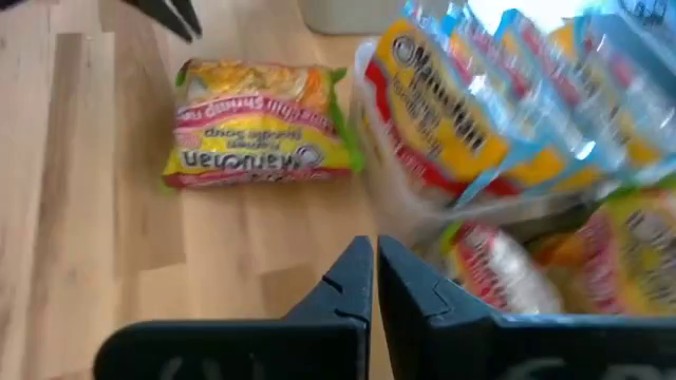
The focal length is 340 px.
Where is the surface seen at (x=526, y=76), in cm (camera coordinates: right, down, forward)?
(11.4, -7.2, 21.3)

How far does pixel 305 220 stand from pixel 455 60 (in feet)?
0.48

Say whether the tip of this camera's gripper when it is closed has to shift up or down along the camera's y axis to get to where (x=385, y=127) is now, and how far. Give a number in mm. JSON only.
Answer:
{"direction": "up", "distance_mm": 57}

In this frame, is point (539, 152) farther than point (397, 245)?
Yes

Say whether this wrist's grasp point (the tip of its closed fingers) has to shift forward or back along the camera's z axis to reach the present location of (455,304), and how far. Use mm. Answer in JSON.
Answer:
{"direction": "back", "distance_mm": 46}

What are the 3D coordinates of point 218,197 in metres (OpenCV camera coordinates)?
(-0.093, 0.005, 0.253)

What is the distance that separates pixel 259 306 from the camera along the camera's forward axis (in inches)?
8.76

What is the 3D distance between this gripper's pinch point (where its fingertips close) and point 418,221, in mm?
105

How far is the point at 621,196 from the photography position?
0.671 ft

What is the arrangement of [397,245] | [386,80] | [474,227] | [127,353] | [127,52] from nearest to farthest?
[127,353] < [397,245] < [474,227] < [386,80] < [127,52]

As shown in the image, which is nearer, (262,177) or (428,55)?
(428,55)

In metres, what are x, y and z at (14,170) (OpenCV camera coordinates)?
(-0.230, -0.014, 0.236)

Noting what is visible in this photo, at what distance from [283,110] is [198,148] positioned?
67mm

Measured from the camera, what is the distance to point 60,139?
0.828ft

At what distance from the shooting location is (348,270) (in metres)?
0.08

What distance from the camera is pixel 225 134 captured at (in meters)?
0.24

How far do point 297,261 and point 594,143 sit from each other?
7.80 inches

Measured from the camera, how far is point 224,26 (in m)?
0.34

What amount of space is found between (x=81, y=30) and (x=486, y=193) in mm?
368

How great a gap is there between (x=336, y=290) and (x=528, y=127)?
169 millimetres

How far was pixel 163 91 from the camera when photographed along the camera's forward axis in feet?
0.95

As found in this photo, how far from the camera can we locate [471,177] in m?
0.20

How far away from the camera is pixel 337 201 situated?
269mm

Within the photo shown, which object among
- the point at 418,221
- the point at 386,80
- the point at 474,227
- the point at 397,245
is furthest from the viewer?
the point at 386,80

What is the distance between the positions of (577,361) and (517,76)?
213 mm

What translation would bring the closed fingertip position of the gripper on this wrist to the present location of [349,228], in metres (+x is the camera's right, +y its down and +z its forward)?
(-0.007, 0.010, 0.150)

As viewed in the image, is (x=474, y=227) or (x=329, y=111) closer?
(x=474, y=227)
